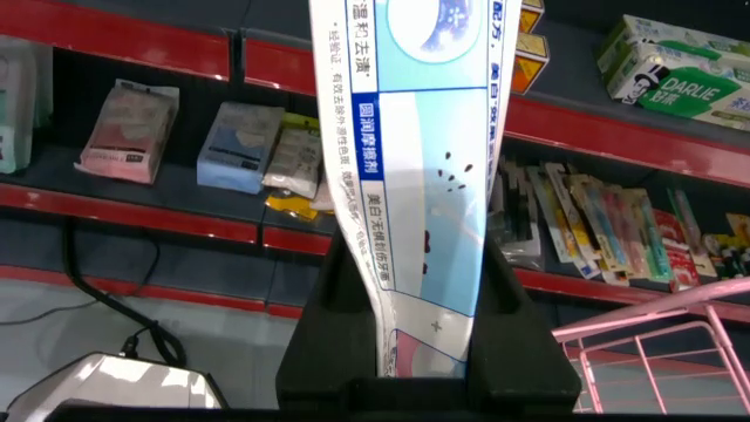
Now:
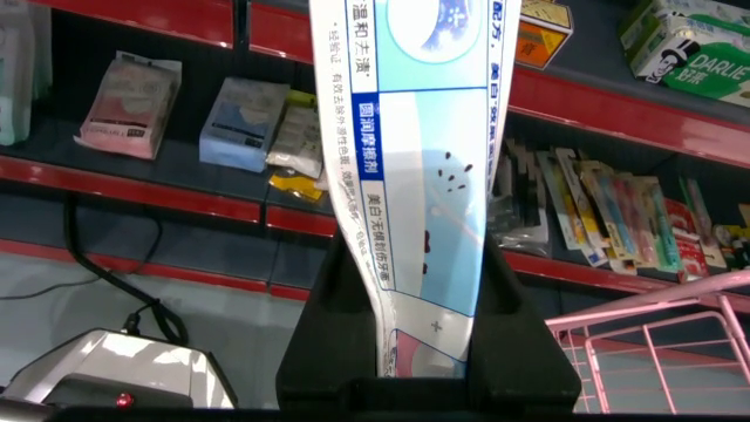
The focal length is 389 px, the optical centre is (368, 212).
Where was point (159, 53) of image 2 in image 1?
[158, 81]
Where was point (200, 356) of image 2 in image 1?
[199, 378]
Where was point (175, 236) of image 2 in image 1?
[172, 258]
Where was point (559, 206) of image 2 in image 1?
[550, 220]
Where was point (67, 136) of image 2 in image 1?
[67, 163]
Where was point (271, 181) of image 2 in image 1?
[267, 202]
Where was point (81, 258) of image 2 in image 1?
[79, 282]
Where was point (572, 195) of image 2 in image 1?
[563, 208]
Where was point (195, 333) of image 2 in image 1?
[193, 354]
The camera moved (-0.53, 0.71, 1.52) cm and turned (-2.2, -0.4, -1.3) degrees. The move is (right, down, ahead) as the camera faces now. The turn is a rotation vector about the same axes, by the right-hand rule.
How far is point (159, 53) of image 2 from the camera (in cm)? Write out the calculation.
Match in image 1: (158, 81)
Lens distortion: small
With the camera's turn undone = (158, 81) rotated by (2.2, 0.4, 1.3) degrees = (162, 60)
Parallax in y = 60 − 53 = 7 px, too small to triangulate
Depth by eye ≈ 80.2 cm
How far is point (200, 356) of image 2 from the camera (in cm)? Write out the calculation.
Match in image 1: (199, 378)
Lens distortion: small
With the camera's turn undone = (199, 378) rotated by (2.2, 0.4, 1.3) degrees = (201, 356)
Parallax in x = 201 − 200 = 1 px, too small to triangulate
Depth by eye ≈ 86.2 cm
